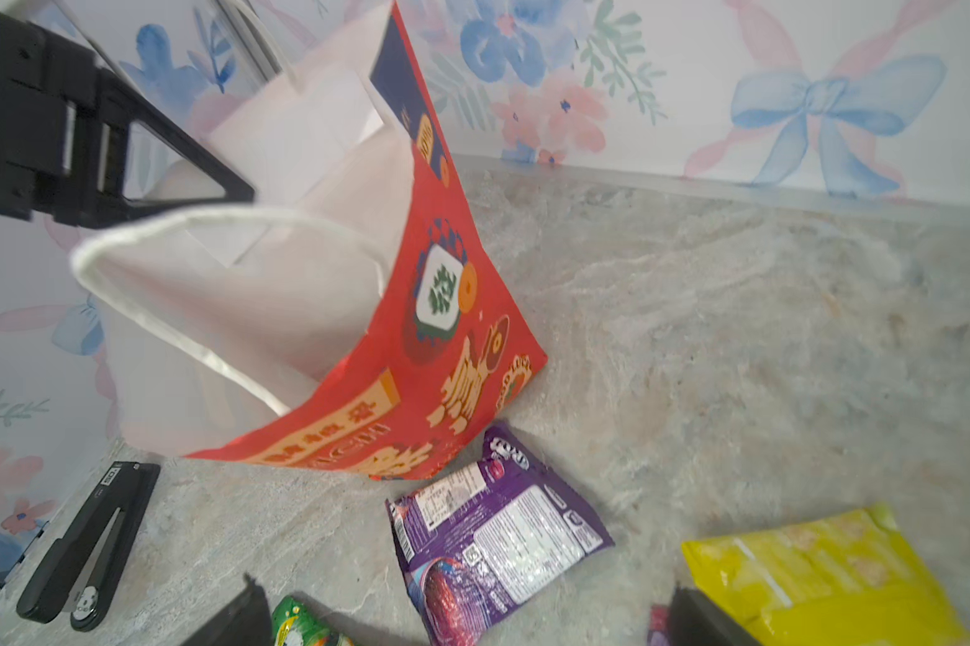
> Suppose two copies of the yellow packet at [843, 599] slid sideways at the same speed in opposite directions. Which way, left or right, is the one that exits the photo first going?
right
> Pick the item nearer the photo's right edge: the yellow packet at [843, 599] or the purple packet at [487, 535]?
the yellow packet
